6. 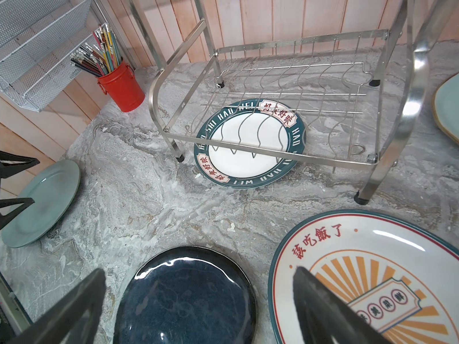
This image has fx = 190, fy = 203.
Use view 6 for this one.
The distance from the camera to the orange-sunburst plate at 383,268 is 9.7 inches.
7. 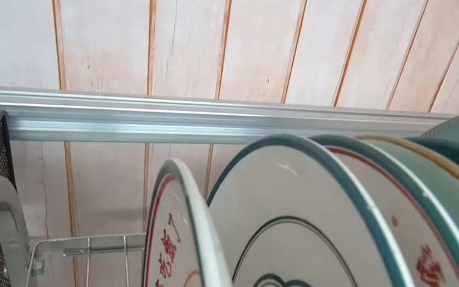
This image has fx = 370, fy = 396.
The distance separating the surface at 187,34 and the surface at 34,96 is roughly 5.4 inches.
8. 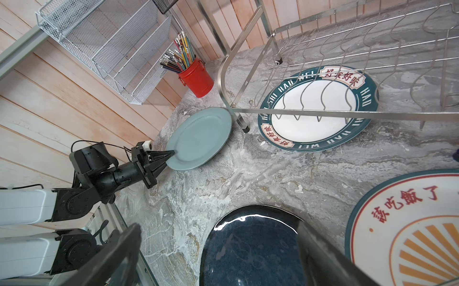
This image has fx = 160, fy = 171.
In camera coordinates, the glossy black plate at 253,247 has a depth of 9.7 inches.
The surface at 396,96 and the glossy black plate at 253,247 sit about 12.6 inches from each other.
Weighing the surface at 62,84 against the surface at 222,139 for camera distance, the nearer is the surface at 222,139.
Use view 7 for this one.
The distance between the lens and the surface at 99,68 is 13.4 inches.
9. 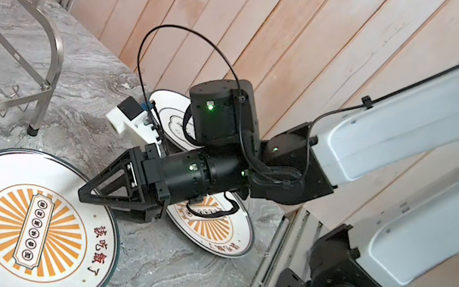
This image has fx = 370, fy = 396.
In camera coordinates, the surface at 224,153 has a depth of 18.3 inches.
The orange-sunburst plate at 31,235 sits 14.7 inches from the camera.
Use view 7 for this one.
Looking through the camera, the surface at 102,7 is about 12.6 inches away.
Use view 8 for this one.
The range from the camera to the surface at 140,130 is 27.4 inches.
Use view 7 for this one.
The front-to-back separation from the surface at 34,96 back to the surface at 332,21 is 2.7 inches.
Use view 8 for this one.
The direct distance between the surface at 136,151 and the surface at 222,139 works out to 8.9 inches.
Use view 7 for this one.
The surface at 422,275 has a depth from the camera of 4.2 inches.
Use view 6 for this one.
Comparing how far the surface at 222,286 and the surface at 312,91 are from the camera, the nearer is the surface at 222,286.
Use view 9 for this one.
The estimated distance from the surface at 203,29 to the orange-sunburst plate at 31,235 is 23.2 inches.
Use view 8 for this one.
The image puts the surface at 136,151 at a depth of 16.6 inches.
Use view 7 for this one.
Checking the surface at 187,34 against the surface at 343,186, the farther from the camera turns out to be the surface at 187,34.
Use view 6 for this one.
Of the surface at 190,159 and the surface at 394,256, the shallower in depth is the surface at 394,256.
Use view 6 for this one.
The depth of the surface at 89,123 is 22.7 inches.
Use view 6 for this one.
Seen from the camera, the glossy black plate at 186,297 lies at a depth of 10.0 inches.
